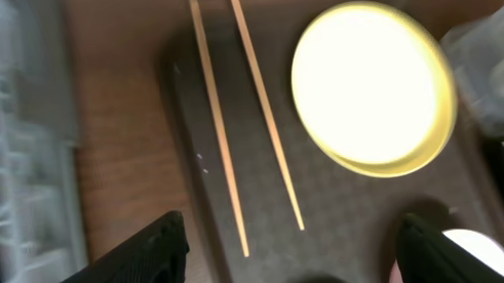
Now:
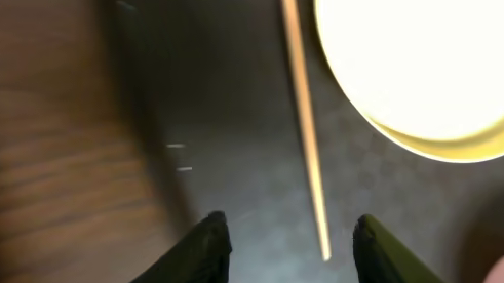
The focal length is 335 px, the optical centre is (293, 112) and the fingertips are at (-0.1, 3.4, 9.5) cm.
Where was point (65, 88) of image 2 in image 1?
[135, 116]
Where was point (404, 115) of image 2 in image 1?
[348, 143]
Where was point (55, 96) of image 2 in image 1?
[129, 121]
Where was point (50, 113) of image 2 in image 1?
[125, 130]
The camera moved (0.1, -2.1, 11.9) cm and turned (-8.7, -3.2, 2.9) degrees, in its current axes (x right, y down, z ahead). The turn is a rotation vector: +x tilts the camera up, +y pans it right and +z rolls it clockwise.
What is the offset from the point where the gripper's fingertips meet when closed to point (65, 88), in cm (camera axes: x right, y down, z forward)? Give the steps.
Match in image 1: (135, 116)
Lens distortion: small
Corrected for the turn = (135, 116) rotated by (8.7, 3.2, -2.9) degrees = (155, 73)
Shift in x = 155 - 65 = 90 px
Pixels from centre = 155 - 293 = -138 px
Depth = (focal length * move right - pixels from centre * move ahead) / shift = (335 * 0.1 - (-138) * 11.9) / 90 = (33.5 - (-1642.2)) / 90 = 1675.7 / 90 = 18.6 cm
Right of the camera = (x - centre x) * depth / focal length = (65 - 293) * 18.6 / 335 = -12.7 cm
Down from the camera = (y - centre y) * depth / focal length = (88 - 112) * 18.6 / 335 = -1.3 cm
Offset = (right, down, depth) - fingertips = (-12.7, -1.3, 18.6) - (-0.1, 3.4, 9.5) = (-12.6, -4.7, 9.1) cm
If I closed now, would that point be between the fingertips? no
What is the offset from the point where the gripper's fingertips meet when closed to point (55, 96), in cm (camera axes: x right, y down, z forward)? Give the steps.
Match in image 1: (129, 121)
Lens distortion: small
Corrected for the turn = (129, 121) rotated by (8.7, 3.2, -2.9) degrees = (150, 78)
Shift in x = 150 - 55 = 95 px
Pixels from centre = 150 - 293 = -143 px
Depth = (focal length * move right - pixels from centre * move ahead) / shift = (335 * 0.1 - (-143) * 11.9) / 95 = (33.5 - (-1701.7)) / 95 = 1735.2 / 95 = 18.3 cm
Right of the camera: about -13.2 cm
Down from the camera: about -0.8 cm
Offset = (right, down, depth) - fingertips = (-13.2, -0.8, 18.3) - (-0.1, 3.4, 9.5) = (-13.1, -4.2, 8.8) cm
If I closed now, would that point be between the fingertips? no
